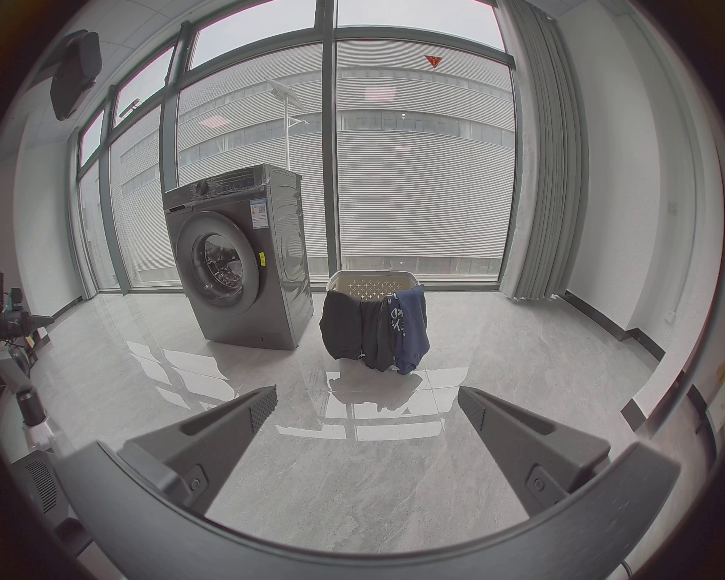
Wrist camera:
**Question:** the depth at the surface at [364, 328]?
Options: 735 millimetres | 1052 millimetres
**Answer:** 735 millimetres

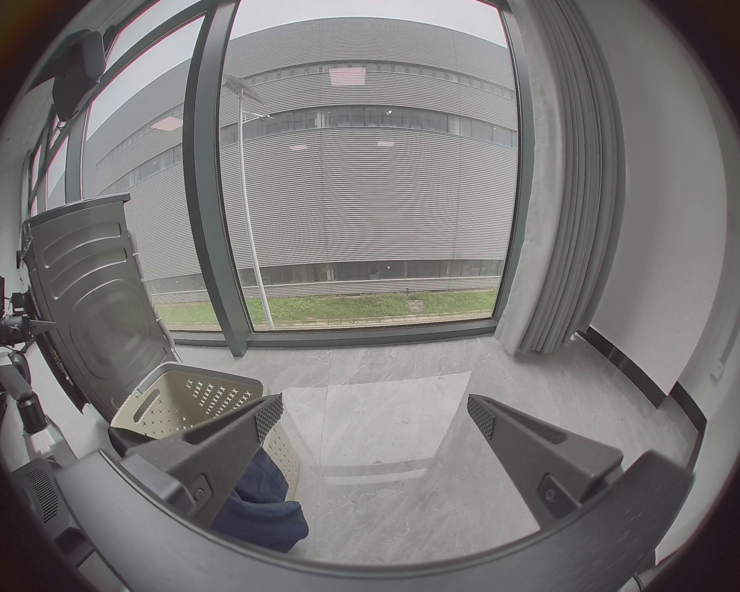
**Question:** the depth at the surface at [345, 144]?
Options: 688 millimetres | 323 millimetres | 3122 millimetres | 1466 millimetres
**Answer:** 688 millimetres

